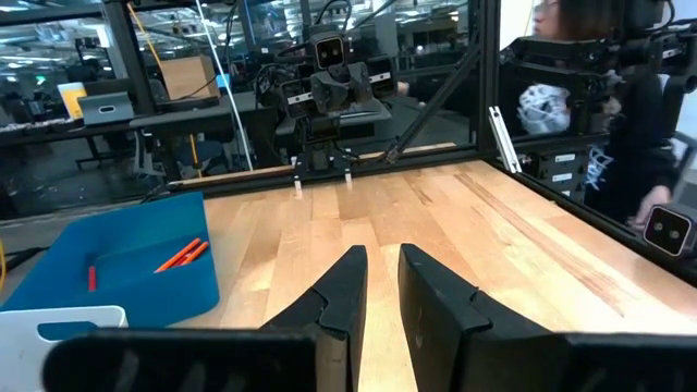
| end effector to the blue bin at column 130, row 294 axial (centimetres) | 20 |
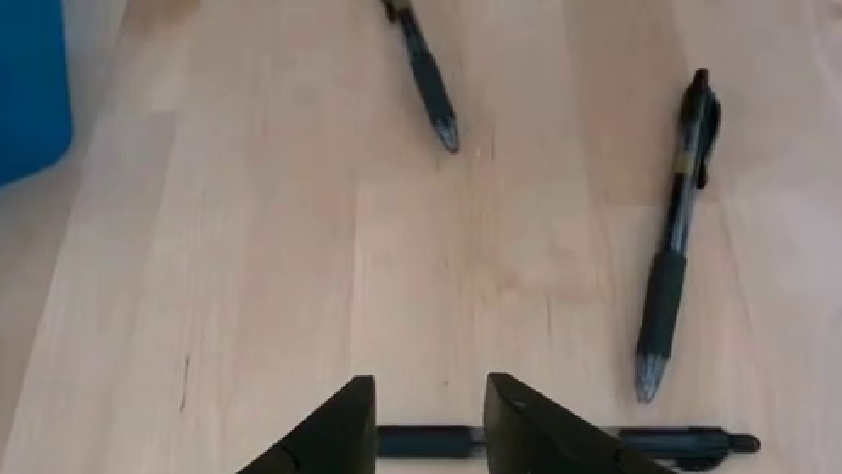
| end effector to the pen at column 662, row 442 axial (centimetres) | 5 |
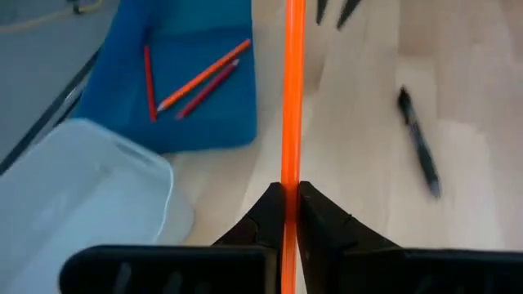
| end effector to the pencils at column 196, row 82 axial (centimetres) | 27 |
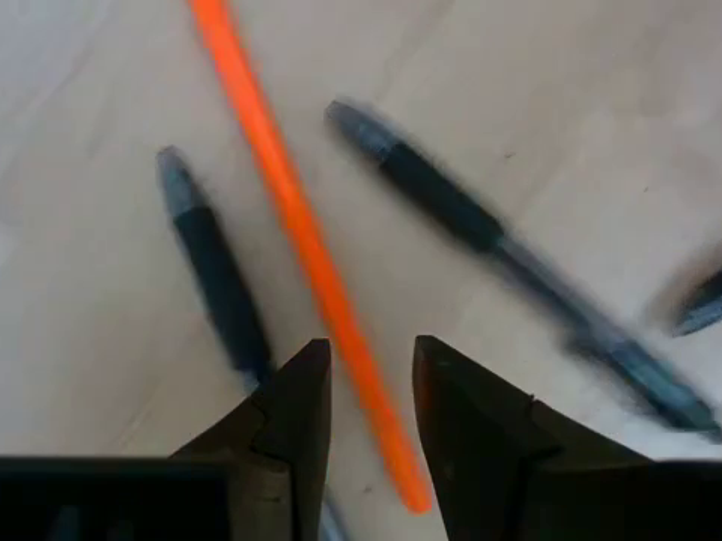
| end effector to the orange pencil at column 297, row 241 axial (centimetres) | 2 |
